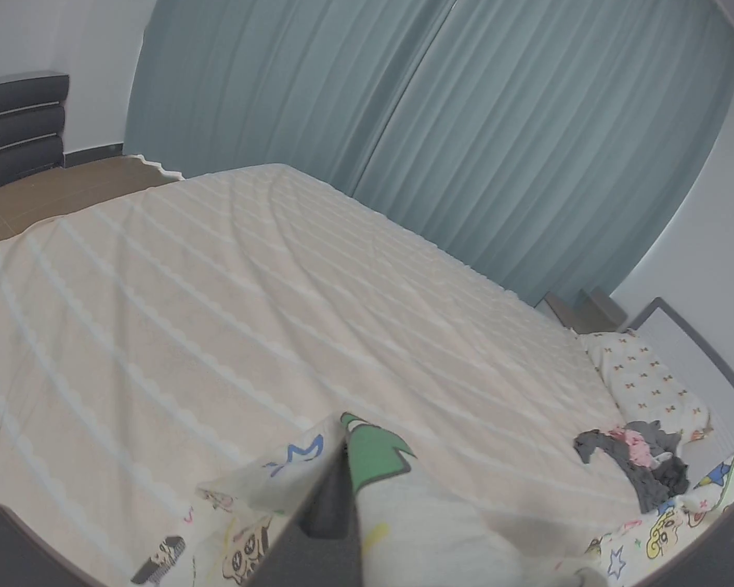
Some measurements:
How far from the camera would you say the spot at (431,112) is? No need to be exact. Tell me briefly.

Looks like 43 in.

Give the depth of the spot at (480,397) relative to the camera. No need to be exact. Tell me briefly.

The spot at (480,397) sits about 19 in away.

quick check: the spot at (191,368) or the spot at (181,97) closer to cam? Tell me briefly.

It's the spot at (191,368).

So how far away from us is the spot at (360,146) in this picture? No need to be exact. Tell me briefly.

The depth is 48 in.

